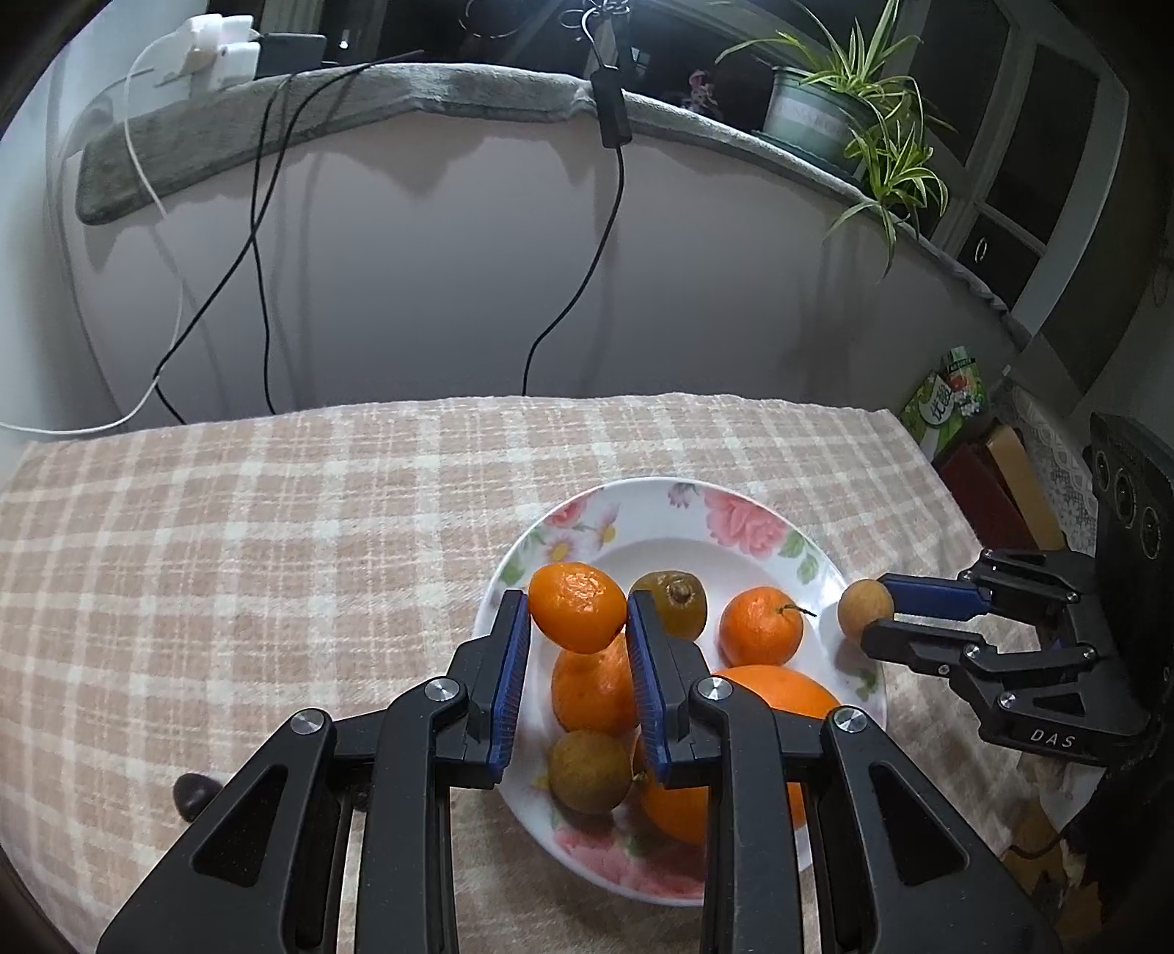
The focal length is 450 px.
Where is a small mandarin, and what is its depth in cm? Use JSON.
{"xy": [577, 607], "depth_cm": 11.2}
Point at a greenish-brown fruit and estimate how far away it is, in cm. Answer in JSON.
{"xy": [671, 603], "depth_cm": 16.3}
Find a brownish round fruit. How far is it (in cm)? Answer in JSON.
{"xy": [588, 771], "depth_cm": 11.1}
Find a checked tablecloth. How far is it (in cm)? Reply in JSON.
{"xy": [257, 529], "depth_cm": 17.2}
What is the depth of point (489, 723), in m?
0.07
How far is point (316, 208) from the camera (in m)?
0.25
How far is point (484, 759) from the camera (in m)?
0.07
